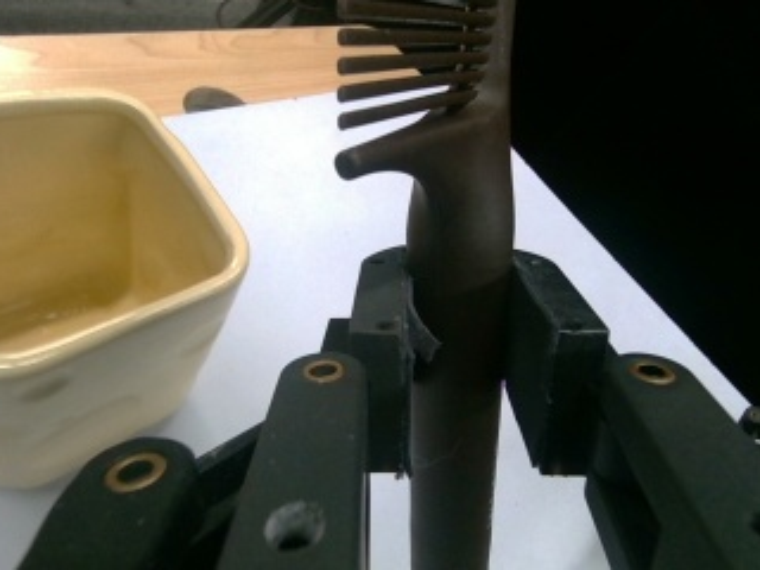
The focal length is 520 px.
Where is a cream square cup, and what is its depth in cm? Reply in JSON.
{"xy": [74, 243], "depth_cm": 20.1}
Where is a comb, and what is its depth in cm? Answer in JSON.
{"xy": [445, 267], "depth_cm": 9.1}
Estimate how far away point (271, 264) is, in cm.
29.6
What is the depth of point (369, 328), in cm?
7.8
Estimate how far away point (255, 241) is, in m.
0.30
